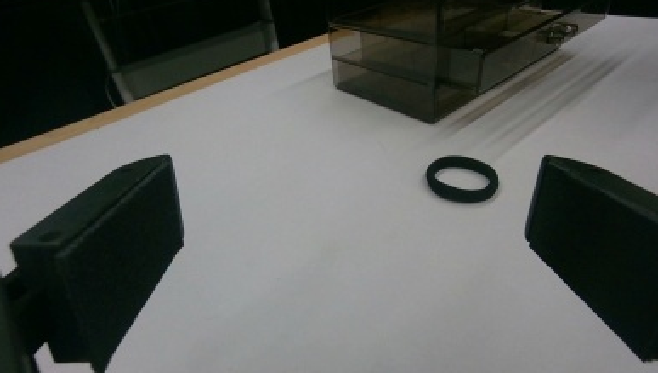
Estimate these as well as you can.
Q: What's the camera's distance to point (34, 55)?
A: about 151.4 centimeters
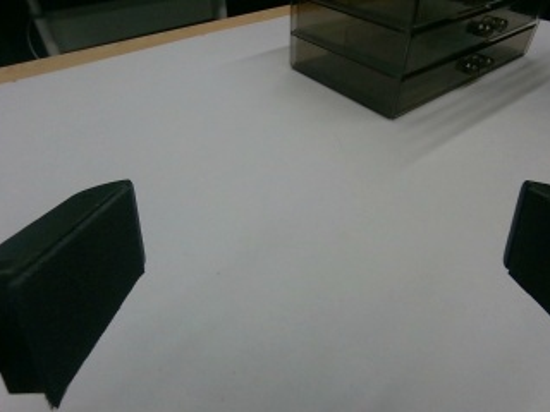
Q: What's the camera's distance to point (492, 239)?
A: about 20.5 centimeters
